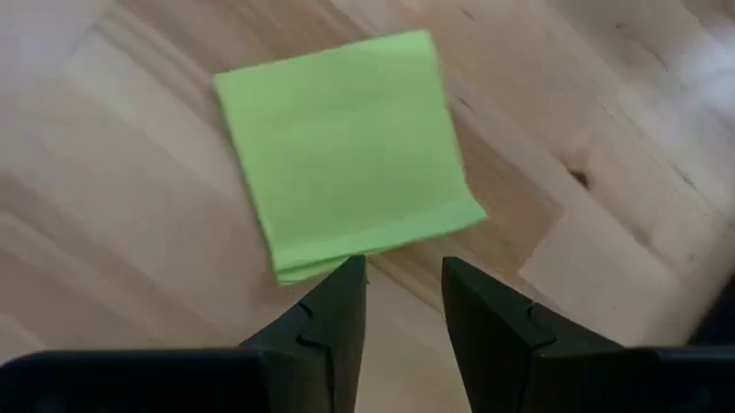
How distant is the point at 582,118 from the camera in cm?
15.0

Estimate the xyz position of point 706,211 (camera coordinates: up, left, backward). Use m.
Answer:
(-0.002, -0.146, -0.163)

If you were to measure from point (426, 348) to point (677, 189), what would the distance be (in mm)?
128

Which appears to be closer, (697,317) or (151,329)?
(151,329)

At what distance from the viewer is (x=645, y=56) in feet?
0.506

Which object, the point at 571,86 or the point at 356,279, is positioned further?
the point at 571,86

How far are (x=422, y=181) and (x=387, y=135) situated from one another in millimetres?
21

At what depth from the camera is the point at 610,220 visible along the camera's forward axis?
0.155 m

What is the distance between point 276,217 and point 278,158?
0.020 metres

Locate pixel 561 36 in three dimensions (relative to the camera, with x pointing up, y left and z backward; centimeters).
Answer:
(6.8, -7.3, -14.7)

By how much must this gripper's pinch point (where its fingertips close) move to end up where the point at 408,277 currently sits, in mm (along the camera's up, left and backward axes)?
(-8, -2, -31)

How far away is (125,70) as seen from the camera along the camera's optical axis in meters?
0.120

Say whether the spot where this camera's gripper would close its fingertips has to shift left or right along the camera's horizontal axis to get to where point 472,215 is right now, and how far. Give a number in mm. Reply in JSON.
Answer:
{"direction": "right", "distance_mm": 26}

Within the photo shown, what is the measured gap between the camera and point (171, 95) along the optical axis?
122 millimetres

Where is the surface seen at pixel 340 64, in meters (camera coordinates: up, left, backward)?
(0.050, 0.012, -0.131)

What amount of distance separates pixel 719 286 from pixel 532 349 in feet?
0.557

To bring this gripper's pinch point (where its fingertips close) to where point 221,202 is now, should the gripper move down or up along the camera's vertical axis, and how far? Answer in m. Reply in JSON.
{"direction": "up", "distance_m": 0.020}

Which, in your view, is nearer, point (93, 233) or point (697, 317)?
point (93, 233)

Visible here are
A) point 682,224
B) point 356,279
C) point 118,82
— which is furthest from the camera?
point 682,224

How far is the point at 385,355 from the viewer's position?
140 mm

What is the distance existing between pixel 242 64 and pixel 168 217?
0.188 feet

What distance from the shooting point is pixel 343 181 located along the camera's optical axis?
134 millimetres

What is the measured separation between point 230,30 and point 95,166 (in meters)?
0.062

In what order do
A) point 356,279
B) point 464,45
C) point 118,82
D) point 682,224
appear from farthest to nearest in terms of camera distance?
point 682,224 > point 464,45 > point 118,82 > point 356,279

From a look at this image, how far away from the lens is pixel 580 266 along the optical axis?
15.3 centimetres

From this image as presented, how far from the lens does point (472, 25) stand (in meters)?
0.140

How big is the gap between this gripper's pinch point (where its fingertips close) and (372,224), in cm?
3.2
